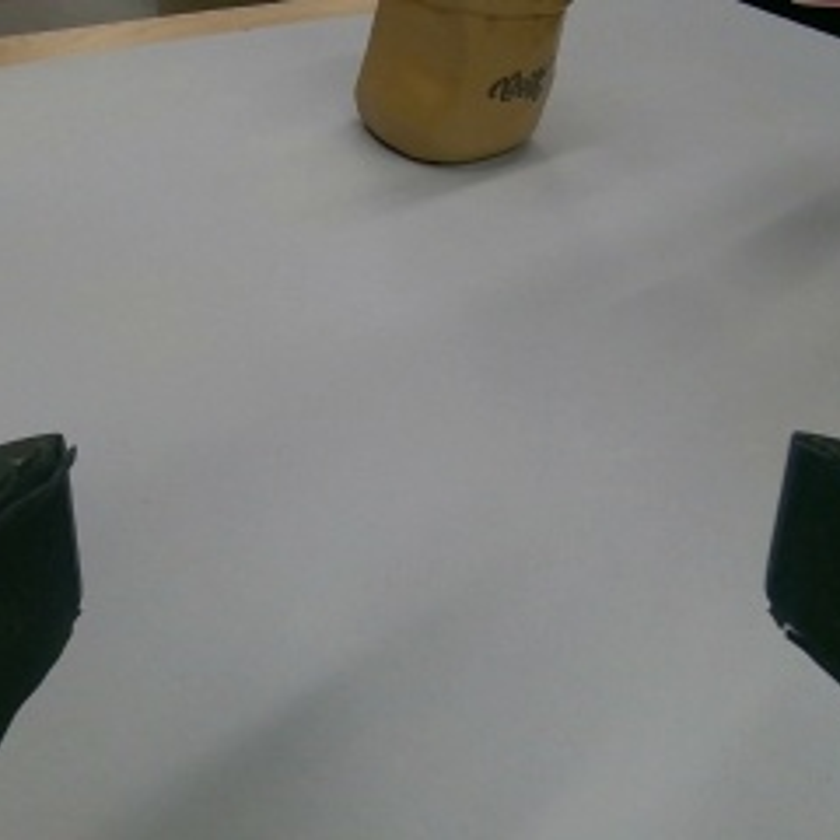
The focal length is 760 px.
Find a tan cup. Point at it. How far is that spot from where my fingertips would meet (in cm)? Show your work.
Where the fingertips would meet: at (408, 471), depth: about 11.4 cm
Tan cup: at (460, 61), depth: about 29.3 cm
Ahead = object depth - fingertip depth = 29.3 - 11.4 = 17.9 cm
Right of the fingertips: about 3.5 cm
Down from the fingertips: about -14.6 cm
Total distance = sqrt(ahead^2 + right^2 + down^2) = sqrt(17.9^2 + 3.5^2 + (-14.6)^2) = 23.4 cm
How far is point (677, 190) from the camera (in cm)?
32.9
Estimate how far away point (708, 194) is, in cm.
33.0
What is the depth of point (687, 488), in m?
0.202
